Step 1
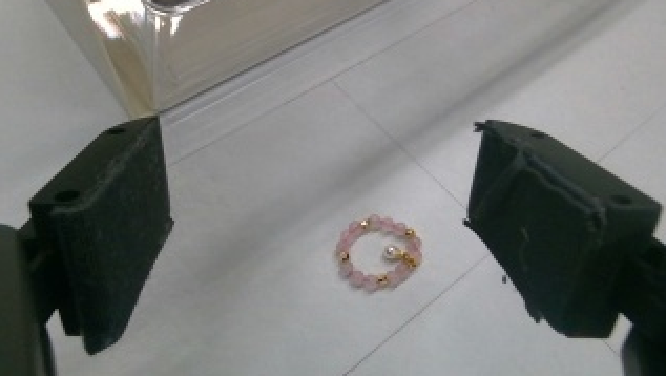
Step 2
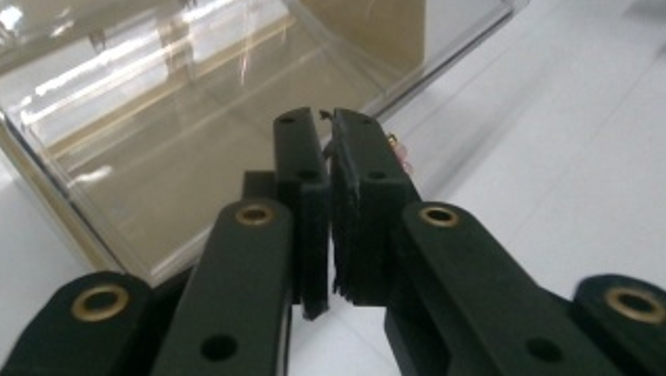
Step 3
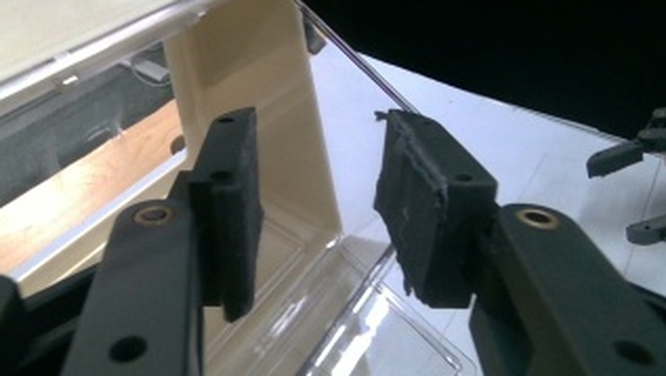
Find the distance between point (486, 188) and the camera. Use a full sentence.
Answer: In this image, the depth of point (486, 188) is roughly 9 cm.
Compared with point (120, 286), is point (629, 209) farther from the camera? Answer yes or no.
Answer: Yes
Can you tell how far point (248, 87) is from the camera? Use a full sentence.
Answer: Along the camera's viewing axis, point (248, 87) is 20 cm out.
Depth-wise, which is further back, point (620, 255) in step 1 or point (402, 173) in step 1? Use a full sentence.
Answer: Depth comparison of point (620, 255) in step 1 and point (402, 173) in step 1: the farther is point (402, 173) in step 1.
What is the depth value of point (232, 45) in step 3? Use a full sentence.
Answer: The camera sees point (232, 45) in step 3 at a depth of 19 cm.
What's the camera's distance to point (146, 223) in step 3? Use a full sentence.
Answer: The range from the camera to point (146, 223) in step 3 is 8 cm.
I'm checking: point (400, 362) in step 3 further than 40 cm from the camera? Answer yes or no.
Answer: No
